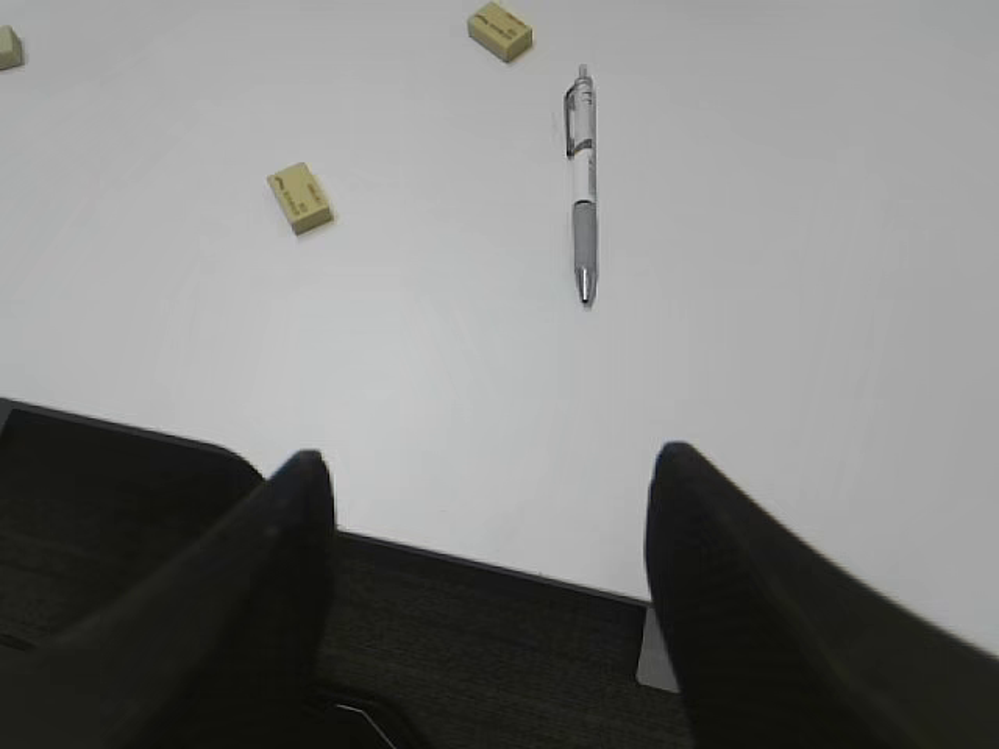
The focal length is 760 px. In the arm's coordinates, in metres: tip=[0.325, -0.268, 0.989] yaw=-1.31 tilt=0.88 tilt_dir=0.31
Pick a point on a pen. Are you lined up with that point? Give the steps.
Pen: pixel (583, 188)
Where the gripper would land, going straight down: (521, 689)
Error right in the image ≈ 0.040 m
Error up in the image ≈ 0.212 m
Image right, in the arm's axes = (cos(yaw), sin(yaw)) = (cos(-1.31), sin(-1.31)) = (0.258, -0.966)
Image up, in the arm's axes = (-sin(yaw), cos(yaw)) = (0.966, 0.258)
Move = error right × image right + error up × image up = 0.040 × (0.258, -0.966) + 0.212 × (0.966, 0.258) = (0.215, 0.016) m
Target = tip + move = (0.325, -0.268) + (0.215, 0.016) = (0.540, -0.252) m
Length of the move = √(0.215² + 0.016²) = 0.216 m
Lined up (within 0.02 m)? 0.216 ≥ 0.02, so no
